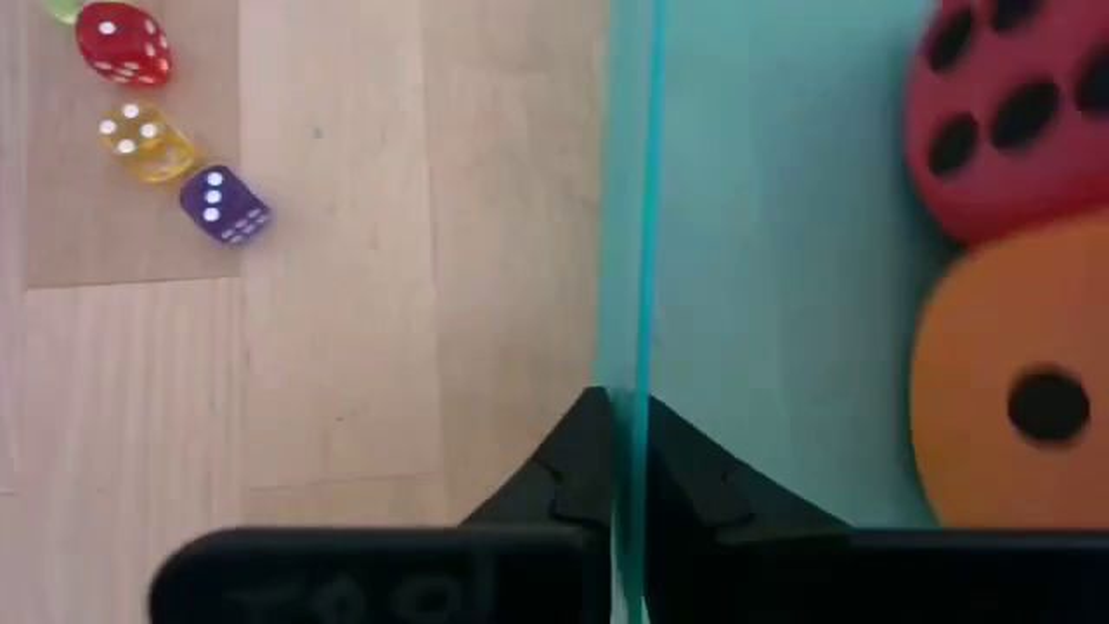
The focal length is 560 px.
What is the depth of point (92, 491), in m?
0.13
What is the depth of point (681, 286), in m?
0.16
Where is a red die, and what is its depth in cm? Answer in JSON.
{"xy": [122, 35], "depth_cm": 13.0}
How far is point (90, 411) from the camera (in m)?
0.13
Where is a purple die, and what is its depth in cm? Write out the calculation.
Pixel: (220, 205)
Endpoints: (202, 228), (245, 185)
Size in the image = √((245 − 202)² + (228 − 185)²) = 61 px
Physical size ≈ 1.4 cm
Distance = focal length × physical size ÷ size in the image = 560 × 1.4 ÷ 61 = 12.9 cm
